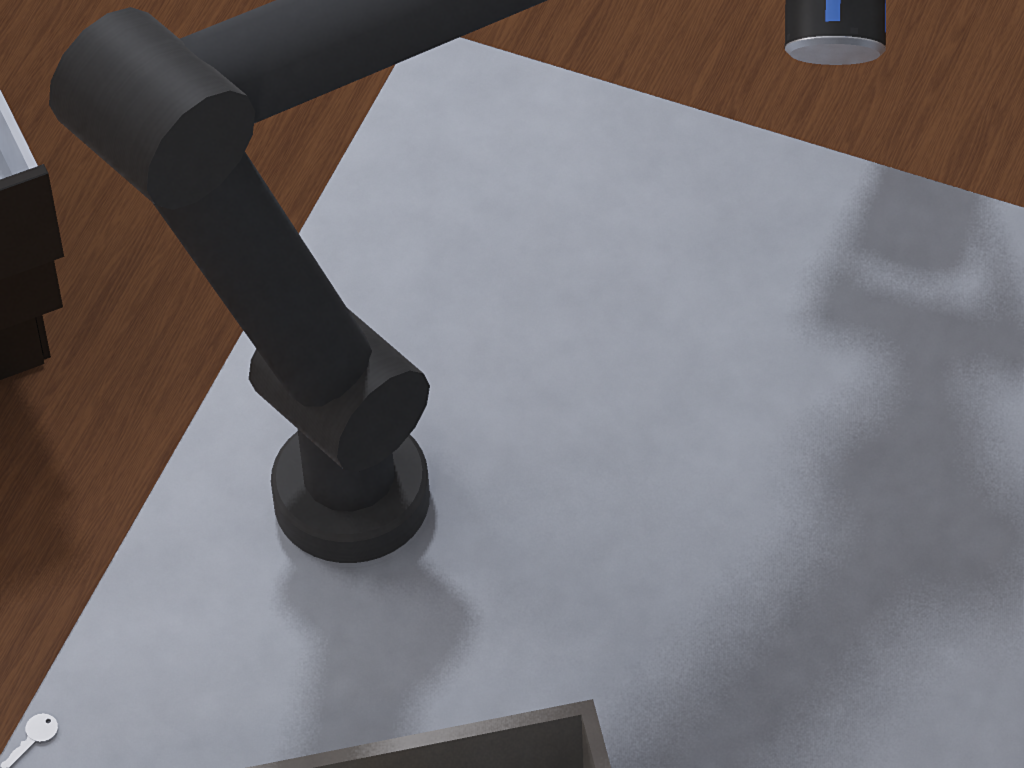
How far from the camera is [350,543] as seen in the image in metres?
3.035

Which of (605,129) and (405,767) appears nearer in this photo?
(405,767)

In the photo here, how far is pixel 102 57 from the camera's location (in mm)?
2582

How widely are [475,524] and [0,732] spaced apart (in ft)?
3.508

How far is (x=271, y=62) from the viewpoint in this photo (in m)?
2.625

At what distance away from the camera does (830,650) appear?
9.851 feet

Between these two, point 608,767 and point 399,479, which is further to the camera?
point 399,479

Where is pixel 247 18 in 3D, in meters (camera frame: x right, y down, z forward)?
(-0.164, -0.226, 2.641)

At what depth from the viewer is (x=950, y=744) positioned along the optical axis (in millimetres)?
2954

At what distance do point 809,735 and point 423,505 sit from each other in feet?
1.076

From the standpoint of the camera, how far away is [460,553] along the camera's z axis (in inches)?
120.54

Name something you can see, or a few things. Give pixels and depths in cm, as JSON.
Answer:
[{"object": "key", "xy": [34, 735], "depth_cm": 297.8}]

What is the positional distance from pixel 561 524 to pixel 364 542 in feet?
0.480

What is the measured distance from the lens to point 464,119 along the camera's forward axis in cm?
330.2

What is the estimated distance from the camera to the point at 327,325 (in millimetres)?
2852

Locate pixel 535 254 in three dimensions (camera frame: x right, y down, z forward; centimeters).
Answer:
(1.8, -9.8, 322.1)

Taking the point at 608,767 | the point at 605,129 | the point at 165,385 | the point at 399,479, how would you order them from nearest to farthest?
the point at 608,767 < the point at 399,479 < the point at 605,129 < the point at 165,385

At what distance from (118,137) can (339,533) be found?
540mm
